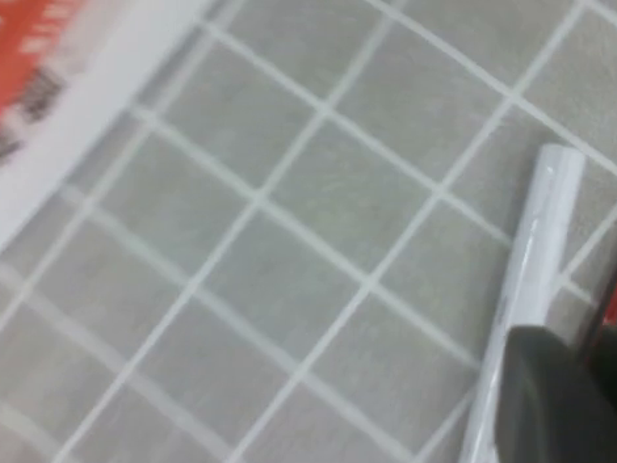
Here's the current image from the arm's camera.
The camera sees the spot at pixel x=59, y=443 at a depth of 28.2 centimeters.
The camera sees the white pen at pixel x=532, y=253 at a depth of 26.8 centimeters.
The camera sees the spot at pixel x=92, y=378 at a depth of 28.2 centimeters.
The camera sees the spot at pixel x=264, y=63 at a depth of 28.0 centimeters.
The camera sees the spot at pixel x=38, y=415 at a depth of 28.3 centimeters.
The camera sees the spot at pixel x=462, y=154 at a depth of 27.2 centimeters.
